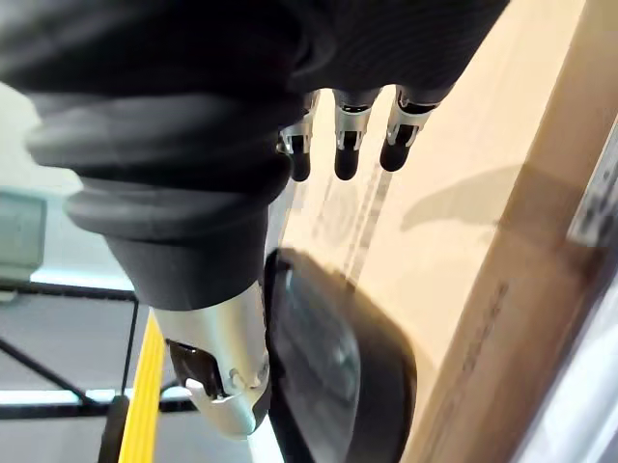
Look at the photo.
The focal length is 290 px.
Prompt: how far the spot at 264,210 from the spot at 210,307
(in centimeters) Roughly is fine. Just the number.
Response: 3

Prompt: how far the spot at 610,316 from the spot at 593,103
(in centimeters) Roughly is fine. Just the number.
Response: 13

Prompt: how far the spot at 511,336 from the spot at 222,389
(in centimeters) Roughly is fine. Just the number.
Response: 19

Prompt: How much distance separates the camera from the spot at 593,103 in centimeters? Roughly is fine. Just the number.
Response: 16

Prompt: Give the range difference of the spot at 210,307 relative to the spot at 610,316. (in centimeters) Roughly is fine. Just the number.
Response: -10

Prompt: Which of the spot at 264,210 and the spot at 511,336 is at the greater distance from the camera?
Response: spot at 511,336

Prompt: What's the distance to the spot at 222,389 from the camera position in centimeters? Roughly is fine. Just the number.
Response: 9

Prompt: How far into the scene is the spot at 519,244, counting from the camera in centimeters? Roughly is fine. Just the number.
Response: 18

